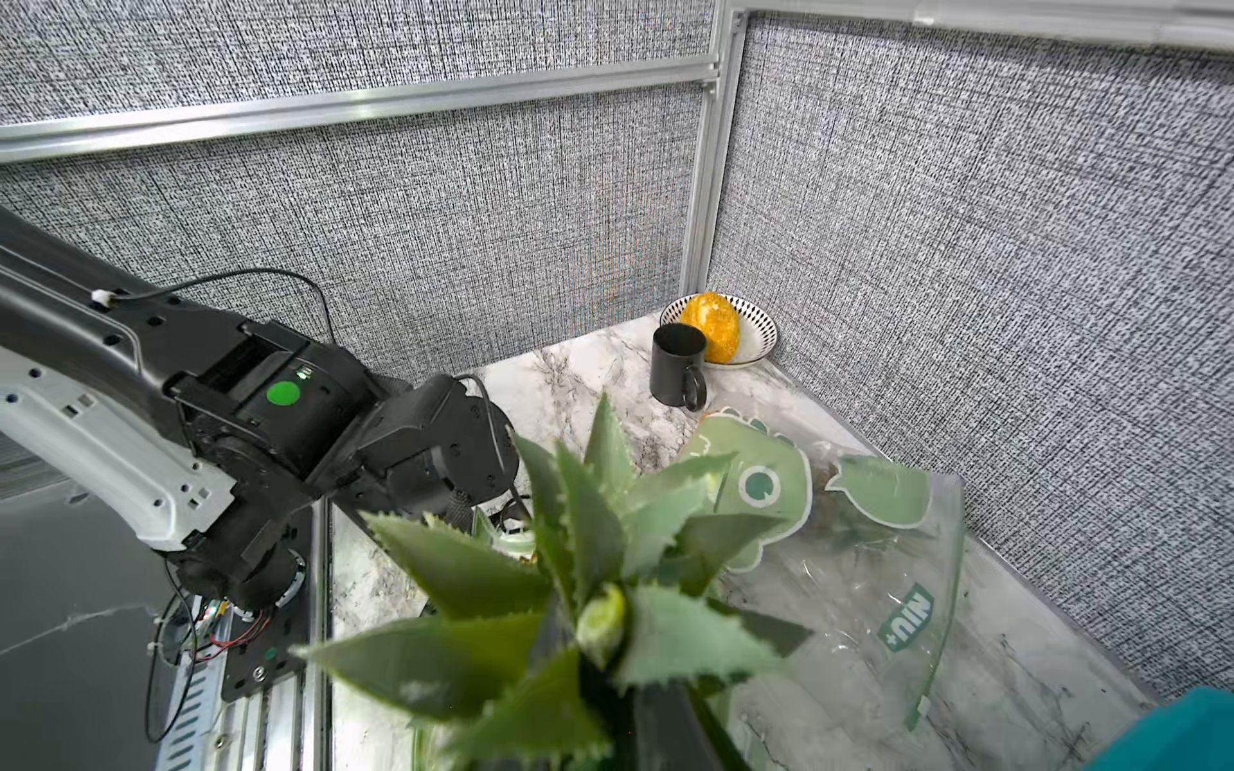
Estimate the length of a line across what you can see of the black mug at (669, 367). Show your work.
True size ≈ 7.8 cm
Opposite edges: (650, 367), (700, 367)
Apparent size = 700 - 650 = 50 px
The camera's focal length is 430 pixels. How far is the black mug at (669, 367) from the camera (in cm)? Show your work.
Depth = focal length · true size / apparent size = 430 · 7.8 / 50 = 67.1 cm
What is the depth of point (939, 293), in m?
0.533
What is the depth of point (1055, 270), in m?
0.430
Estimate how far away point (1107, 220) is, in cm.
38.7
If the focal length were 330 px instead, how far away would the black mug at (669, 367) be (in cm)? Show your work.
Depth = focal length · true size / apparent size = 330 · 7.8 / 50 = 51.5 cm
